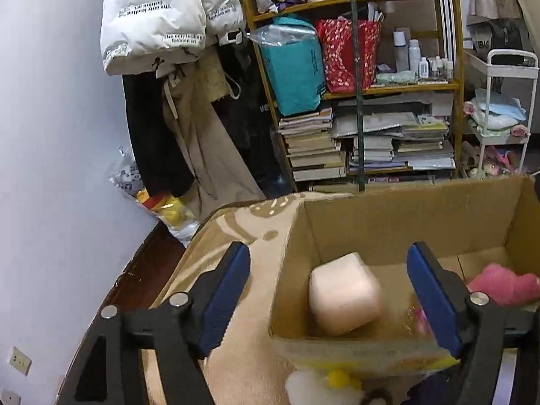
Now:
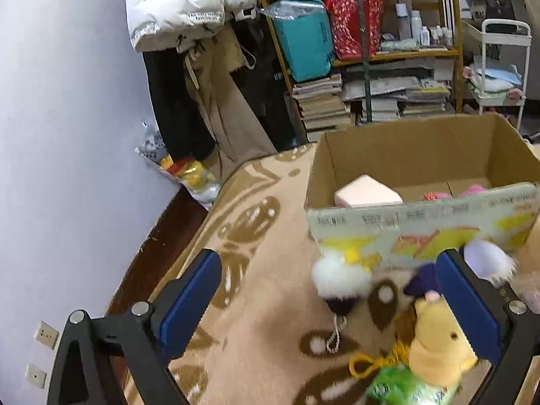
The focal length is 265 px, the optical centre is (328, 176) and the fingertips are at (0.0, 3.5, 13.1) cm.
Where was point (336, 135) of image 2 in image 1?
[318, 205]
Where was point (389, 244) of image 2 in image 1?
[386, 365]
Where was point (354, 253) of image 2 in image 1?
[340, 376]
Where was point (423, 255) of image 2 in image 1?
[426, 368]
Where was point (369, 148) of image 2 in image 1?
[359, 221]
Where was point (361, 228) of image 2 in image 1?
[348, 358]
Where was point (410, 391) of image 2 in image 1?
out of view
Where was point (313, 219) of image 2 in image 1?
[282, 346]
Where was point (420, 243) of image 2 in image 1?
[424, 362]
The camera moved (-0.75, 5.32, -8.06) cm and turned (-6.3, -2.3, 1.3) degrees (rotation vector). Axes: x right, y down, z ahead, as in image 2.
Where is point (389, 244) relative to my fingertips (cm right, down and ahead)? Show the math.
Match in image 1: (386, 365)
Lens distortion: too large to triangulate
Depth by eye ≈ 24.4 cm
Right of the camera ≈ 5.9 cm
Down from the camera ≈ 6.5 cm
Offset = (right, down, depth) − fingertips = (5.9, 6.5, 24.4) − (0.0, 3.5, 13.1) = (5.9, 3.0, 11.3) cm
Would the fingertips close on that exact spot? no
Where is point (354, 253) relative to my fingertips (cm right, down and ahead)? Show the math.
Match in image 1: (340, 376)
Lens distortion: too large to triangulate
Depth by eye ≈ 25.1 cm
Right of the camera ≈ 2.5 cm
Down from the camera ≈ 7.6 cm
Offset = (right, down, depth) − fingertips = (2.5, 7.6, 25.1) − (0.0, 3.5, 13.1) = (2.5, 4.1, 12.0) cm
Would the fingertips close on that exact spot? no
